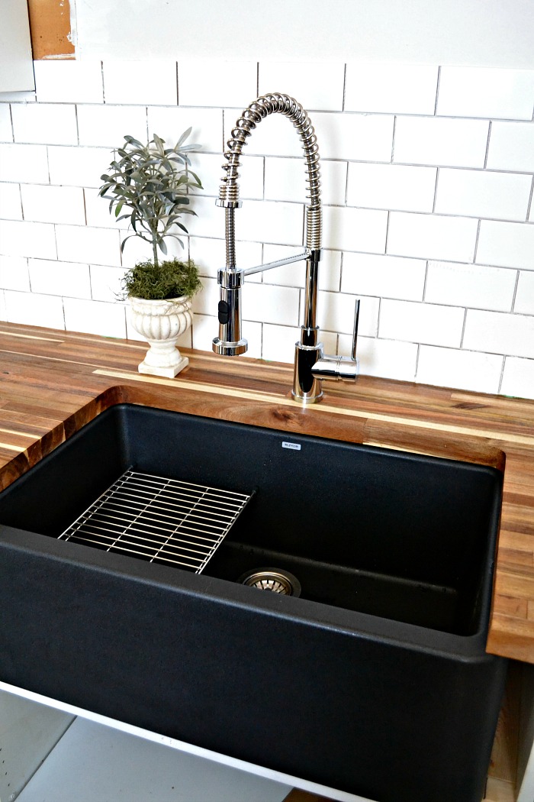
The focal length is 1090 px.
Please work out how wide the faucet handle lever at (340, 362) is. I need it in m. Around 0.07 m
Please work out how wide the white ceramic urn planter is. I need it in m. Around 0.08 m
The faucet handle lever at (340, 362) — how long is it in m? Around 0.14 m
What depth would a depth sensor at the camera report for the faucet handle lever at (340, 362) in m? Around 1.73 m
